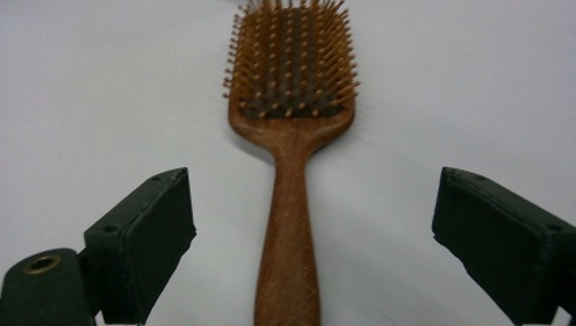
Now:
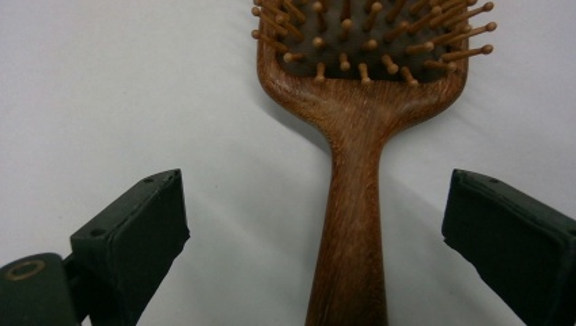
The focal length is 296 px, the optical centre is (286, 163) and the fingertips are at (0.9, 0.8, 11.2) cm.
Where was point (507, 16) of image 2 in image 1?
[369, 80]
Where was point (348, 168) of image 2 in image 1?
[284, 166]
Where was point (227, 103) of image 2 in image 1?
[209, 143]
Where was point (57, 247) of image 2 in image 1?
[71, 243]
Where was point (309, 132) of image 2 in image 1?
[260, 153]
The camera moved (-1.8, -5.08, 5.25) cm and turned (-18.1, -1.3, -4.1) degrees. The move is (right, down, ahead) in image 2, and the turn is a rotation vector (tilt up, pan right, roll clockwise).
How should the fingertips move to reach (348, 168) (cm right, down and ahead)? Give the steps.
In image 1: (284, 166)
Lens distortion: small
Corrected for the turn = (284, 166) rotated by (18.1, 1.3, 4.1) degrees = (294, 70)
Shift in y = 70 − 168 = -98 px
Pixels from centre = 70 − 163 = -93 px
Depth = (focal length × move down − pixels from centre × move ahead) / shift = (296 × (-5.08) − (-93) × 5.25) / (-98) = (-1503.68 − (-488.25)) / (-98) = -1015.43 / (-98) = 10.4 cm
Right of the camera = (x − centre x) × depth / focal length = (348 − 286) × 10.4 / 296 = 2.2 cm
Down from the camera = (y − centre y) × depth / focal length = (168 − 163) × 10.4 / 296 = 0.2 cm
Offset = (right, down, depth) − fingertips = (2.2, 0.2, 10.4) − (0.9, 0.8, 11.2) = (1.3, -0.6, -0.8) cm
Between the fingers? yes
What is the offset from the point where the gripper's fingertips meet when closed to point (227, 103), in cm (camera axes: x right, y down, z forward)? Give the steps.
In image 1: (209, 143)
Lens distortion: small
Corrected for the turn = (209, 143) rotated by (18.1, 1.3, 4.1) degrees = (216, 38)
Shift in y = 38 − 103 = -65 px
Pixels from centre = 38 − 163 = -125 px
Depth = (focal length × move down − pixels from centre × move ahead) / shift = (296 × (-5.08) − (-125) × 5.25) / (-65) = (-1503.68 − (-656.25)) / (-65) = -847.43 / (-65) = 13.0 cm
Right of the camera = (x − centre x) × depth / focal length = (227 − 286) × 13.0 / 296 = -2.6 cm
Down from the camera = (y − centre y) × depth / focal length = (103 − 163) × 13.0 / 296 = -2.6 cm
Offset = (right, down, depth) − fingertips = (-2.6, -2.6, 13.0) − (0.9, 0.8, 11.2) = (-3.5, -3.4, 1.8) cm
Between the fingers? no
